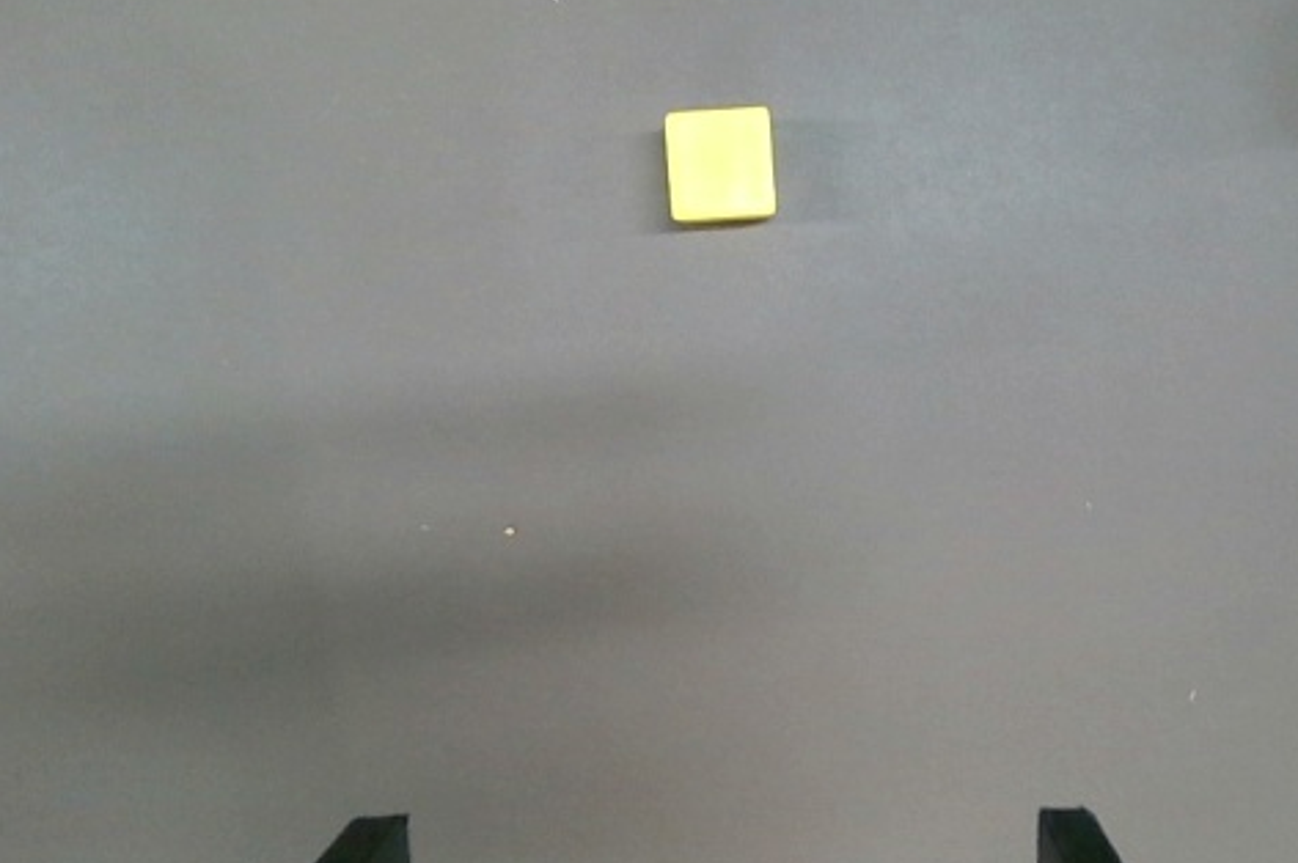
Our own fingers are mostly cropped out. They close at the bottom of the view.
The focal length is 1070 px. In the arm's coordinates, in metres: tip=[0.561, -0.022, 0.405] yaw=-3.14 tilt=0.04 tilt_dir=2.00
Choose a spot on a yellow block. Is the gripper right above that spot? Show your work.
Yellow block: at (719, 149)
Going straight down, the gripper lands at: (755, 439)
Offset right in the picture: about -0.014 m
Offset up in the picture: about 0.146 m
Picture right, in the arm's axes = (cos(yaw), sin(yaw)) = (cos(-3.14), sin(-3.14)) = (-1.000, -0.002)
Picture up, in the arm's axes = (-sin(yaw), cos(yaw)) = (0.002, -1.000)
Move = offset right * picture right + offset up * picture up = -0.014 * (-1.000, -0.002) + 0.146 * (0.002, -1.000) = (0.014, -0.146) m
Target = tip + move = (0.561, -0.022) + (0.014, -0.146) = (0.575, -0.168) m
Length of the move = sqrt(0.014^2 + (-0.146)^2) = 0.147 m
Lined up (within 0.02 m)? 0.147 >= 0.02, so no
